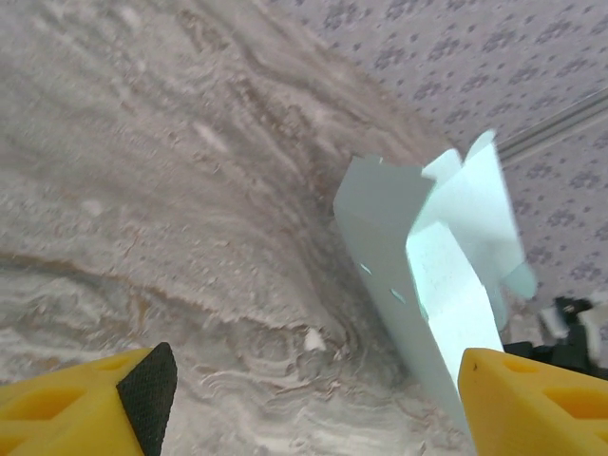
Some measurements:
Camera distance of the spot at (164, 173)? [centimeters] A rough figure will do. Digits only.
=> 26
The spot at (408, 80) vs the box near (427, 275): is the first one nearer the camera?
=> no
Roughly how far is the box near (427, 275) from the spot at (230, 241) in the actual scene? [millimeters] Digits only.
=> 140
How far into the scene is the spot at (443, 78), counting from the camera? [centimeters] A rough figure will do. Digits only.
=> 64
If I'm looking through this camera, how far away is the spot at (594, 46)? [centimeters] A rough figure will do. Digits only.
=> 62
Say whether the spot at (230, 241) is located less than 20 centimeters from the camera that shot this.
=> no
